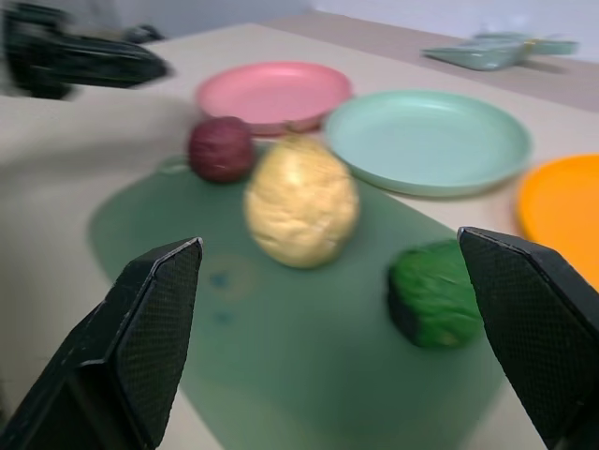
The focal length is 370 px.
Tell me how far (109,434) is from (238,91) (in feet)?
1.632

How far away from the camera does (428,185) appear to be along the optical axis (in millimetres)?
296

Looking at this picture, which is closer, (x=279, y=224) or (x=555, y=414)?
(x=555, y=414)

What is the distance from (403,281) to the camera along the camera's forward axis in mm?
192

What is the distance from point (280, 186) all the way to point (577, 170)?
0.270m

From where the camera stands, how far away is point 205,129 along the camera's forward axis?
307 millimetres

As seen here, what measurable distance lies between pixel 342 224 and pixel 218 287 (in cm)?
9.2

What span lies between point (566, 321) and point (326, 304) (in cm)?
17.6

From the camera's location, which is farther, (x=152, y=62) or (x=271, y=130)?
(x=271, y=130)

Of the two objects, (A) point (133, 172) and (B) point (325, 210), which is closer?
(B) point (325, 210)

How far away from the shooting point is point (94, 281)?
10.14 inches

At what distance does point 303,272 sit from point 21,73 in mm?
235

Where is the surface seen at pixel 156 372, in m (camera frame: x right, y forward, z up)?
(-0.026, 0.069, -0.028)

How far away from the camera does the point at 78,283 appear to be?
0.257 metres

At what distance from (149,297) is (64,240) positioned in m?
0.274

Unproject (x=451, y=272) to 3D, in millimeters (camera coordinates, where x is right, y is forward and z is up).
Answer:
(78, 184, -24)

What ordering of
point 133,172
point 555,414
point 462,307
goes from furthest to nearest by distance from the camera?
point 133,172 > point 462,307 > point 555,414

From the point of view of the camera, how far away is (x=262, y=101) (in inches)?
18.77

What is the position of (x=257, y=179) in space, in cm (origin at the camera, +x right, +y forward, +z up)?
(-2.2, 22.5, 2.7)

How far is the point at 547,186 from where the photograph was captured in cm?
30.1

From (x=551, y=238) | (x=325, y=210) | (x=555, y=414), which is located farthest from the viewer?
(x=551, y=238)

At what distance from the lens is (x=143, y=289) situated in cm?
6.8

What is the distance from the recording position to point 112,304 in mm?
64
